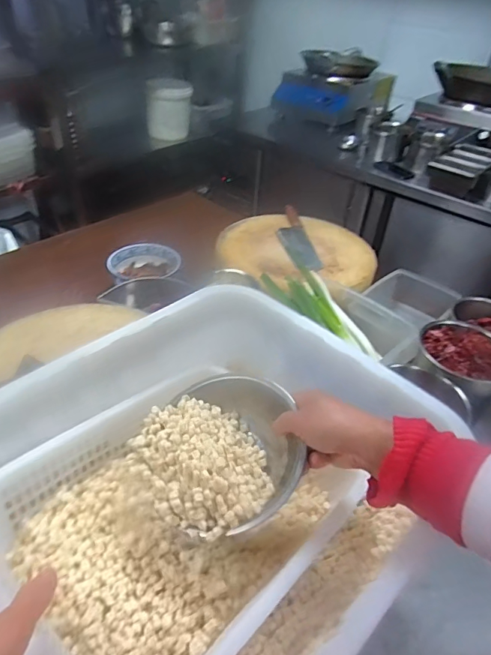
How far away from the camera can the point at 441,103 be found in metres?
2.048

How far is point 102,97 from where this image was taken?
2.492 m

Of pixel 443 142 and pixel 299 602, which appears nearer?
pixel 299 602

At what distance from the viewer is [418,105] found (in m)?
2.101

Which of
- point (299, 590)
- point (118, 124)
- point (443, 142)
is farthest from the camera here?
point (118, 124)

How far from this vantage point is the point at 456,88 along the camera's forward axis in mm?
1974

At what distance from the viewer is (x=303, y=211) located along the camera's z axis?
7.532 feet

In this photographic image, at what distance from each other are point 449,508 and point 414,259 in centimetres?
200.7

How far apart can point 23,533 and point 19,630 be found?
0.202 m

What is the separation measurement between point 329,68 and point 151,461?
247.6 cm

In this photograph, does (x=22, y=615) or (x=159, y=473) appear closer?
(x=22, y=615)

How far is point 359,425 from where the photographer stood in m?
0.376

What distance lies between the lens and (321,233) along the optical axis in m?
1.294

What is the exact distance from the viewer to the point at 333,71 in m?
2.340

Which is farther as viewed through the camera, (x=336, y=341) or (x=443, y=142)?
(x=443, y=142)

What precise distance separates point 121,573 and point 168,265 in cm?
83.7

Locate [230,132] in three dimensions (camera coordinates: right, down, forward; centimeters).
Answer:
(-7.9, -99.4, 231.8)

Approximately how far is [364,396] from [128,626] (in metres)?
0.333

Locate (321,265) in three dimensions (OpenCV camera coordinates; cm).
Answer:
(19.7, -15.8, 117.1)

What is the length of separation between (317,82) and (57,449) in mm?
2487

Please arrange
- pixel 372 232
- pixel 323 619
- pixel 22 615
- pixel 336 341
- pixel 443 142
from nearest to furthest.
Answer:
pixel 22 615, pixel 323 619, pixel 336 341, pixel 443 142, pixel 372 232

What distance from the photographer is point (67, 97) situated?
89.29 inches

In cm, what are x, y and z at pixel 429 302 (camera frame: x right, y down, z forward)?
(46.8, -6.2, 116.3)
